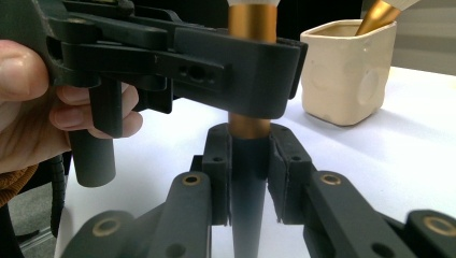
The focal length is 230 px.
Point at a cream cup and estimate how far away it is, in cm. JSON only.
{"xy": [346, 69], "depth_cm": 24.2}
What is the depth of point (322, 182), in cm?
6.4
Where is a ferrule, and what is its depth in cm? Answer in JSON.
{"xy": [251, 20], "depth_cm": 6.7}
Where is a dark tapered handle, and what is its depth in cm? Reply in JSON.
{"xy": [247, 194], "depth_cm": 8.4}
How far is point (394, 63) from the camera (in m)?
1.353
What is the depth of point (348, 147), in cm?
25.1
